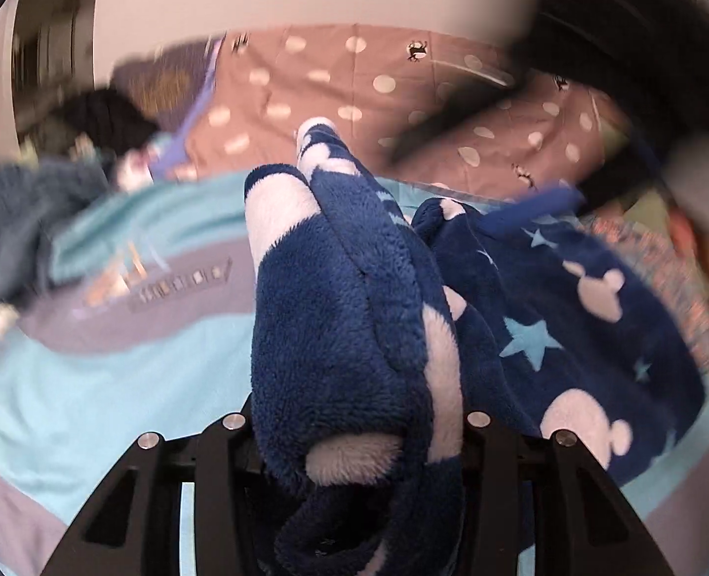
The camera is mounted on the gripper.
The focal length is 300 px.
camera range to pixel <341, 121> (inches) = 28.8
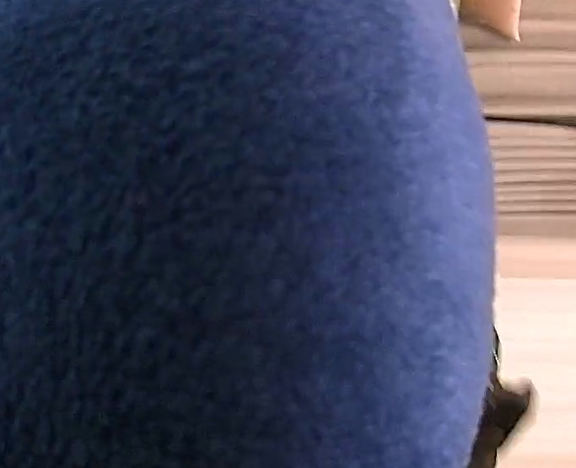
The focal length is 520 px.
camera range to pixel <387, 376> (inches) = 2.2
